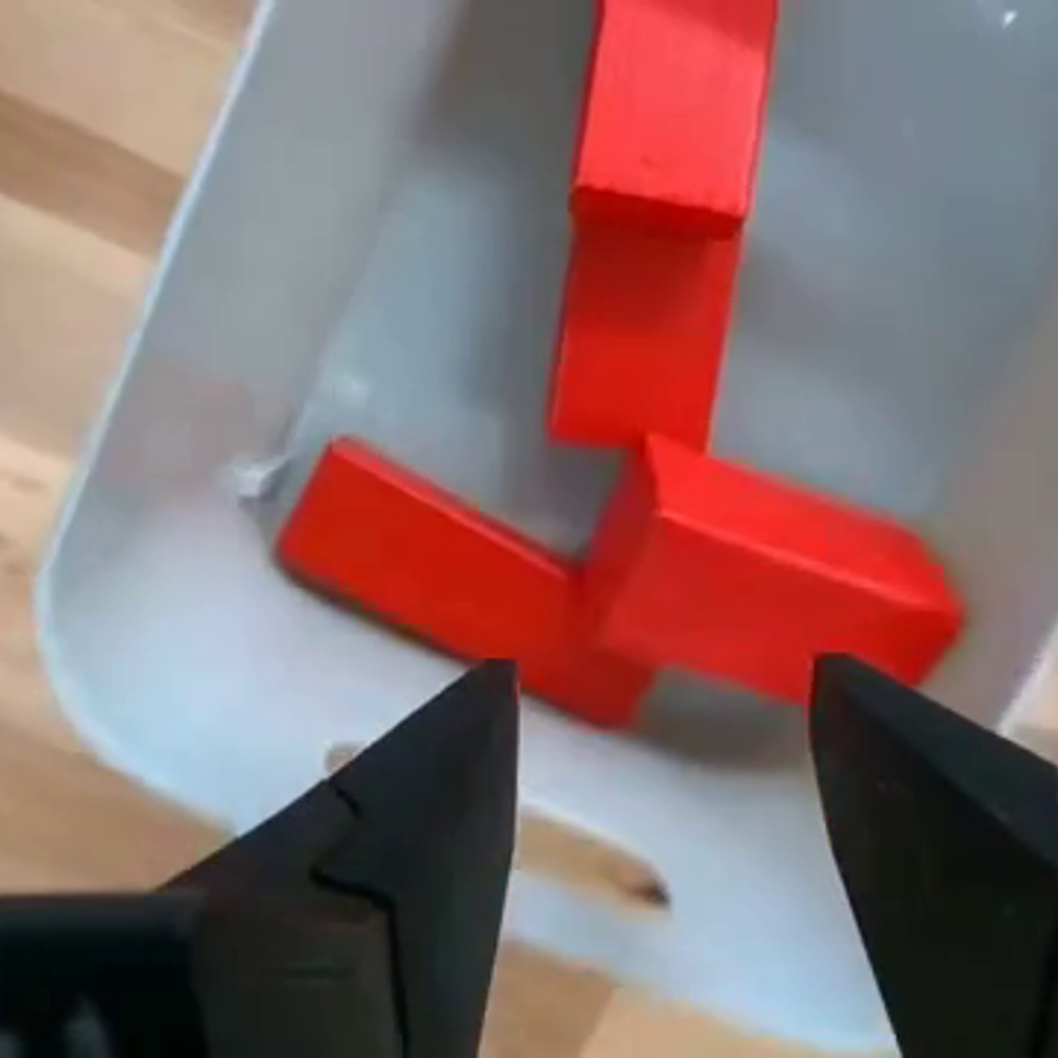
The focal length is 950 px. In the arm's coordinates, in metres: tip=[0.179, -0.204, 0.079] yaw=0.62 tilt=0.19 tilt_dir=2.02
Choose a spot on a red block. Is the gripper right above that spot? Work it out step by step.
Red block: at (753, 577)
Where the gripper would land: (635, 583)
Offset right in the image ≈ 0.020 m
Offset up in the image ≈ 0.002 m
Image right, in the arm's axes = (cos(yaw), sin(yaw)) = (cos(0.62), sin(0.62)) = (0.814, 0.581)
Image up, in the arm's axes = (-sin(yaw), cos(yaw)) = (-0.581, 0.814)
Move = offset right × image right + offset up × image up = 0.020 × (0.814, 0.581) + 0.002 × (-0.581, 0.814) = (0.015, 0.013) m
Target = tip + move = (0.179, -0.204) + (0.015, 0.013) = (0.194, -0.191) m
Distance to move = √(0.015² + 0.013²) = 0.01985 m
Lined up (within 0.02 m)? 0.01985 < 0.02, so yes
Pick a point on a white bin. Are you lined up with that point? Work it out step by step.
White bin: at (1047, 160)
Where the gripper would land: (635, 583)
Offset right in the image ≈ 0.084 m
Offset up in the image ≈ 0.079 m
Image right, in the arm's axes = (cos(yaw), sin(yaw)) = (cos(0.62), sin(0.62)) = (0.814, 0.581)
Image up, in the arm's axes = (-sin(yaw), cos(yaw)) = (-0.581, 0.814)
Move = offset right × image right + offset up × image up = 0.084 × (0.814, 0.581) + 0.079 × (-0.581, 0.814) = (0.022, 0.113) m
Target = tip + move = (0.179, -0.204) + (0.022, 0.113) = (0.201, -0.091) m
Distance to move = √(0.022² + 0.113²) = 0.115 m
Lined up (within 0.02 m)? 0.115 ≥ 0.02, so no
